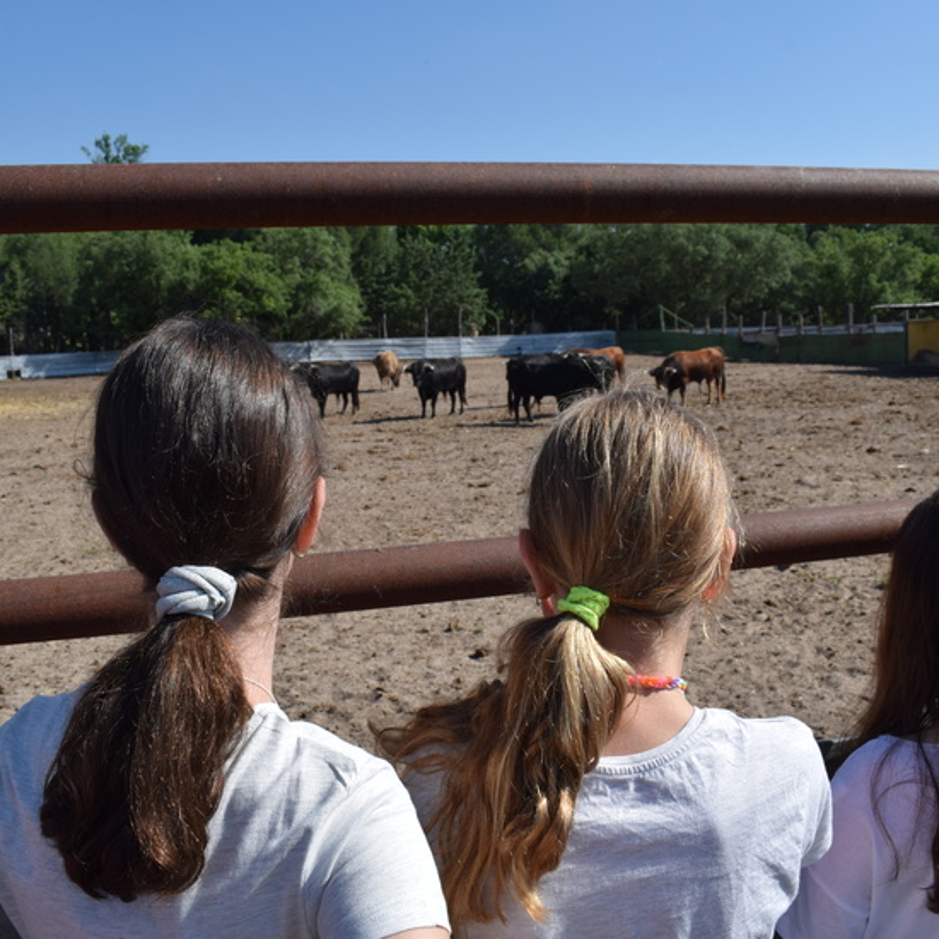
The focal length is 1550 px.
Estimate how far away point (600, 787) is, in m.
1.31
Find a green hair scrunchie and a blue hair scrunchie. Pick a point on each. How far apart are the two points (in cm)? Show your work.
Green hair scrunchie: at (586, 605), depth: about 131.2 cm
Blue hair scrunchie: at (195, 593), depth: about 116.7 cm
Gap across the image: about 30.6 cm
Depth gap = 131.2 - 116.7 = 14.5 cm
Straight-line distance = sqrt(gap across the image^2 + depth gap^2) = sqrt(30.6^2 + 14.5^2) = 33.9 cm
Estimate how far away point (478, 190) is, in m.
1.42
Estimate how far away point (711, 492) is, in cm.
138.1
